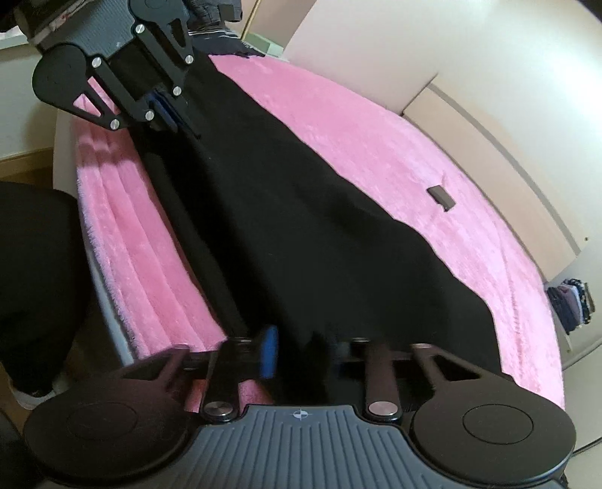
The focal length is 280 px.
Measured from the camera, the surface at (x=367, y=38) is 38.1 inches away.
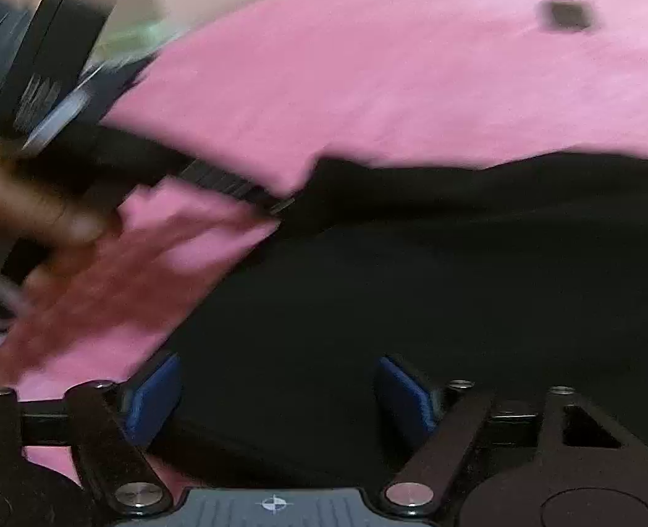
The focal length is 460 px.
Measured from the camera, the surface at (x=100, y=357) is 7.8 inches away.
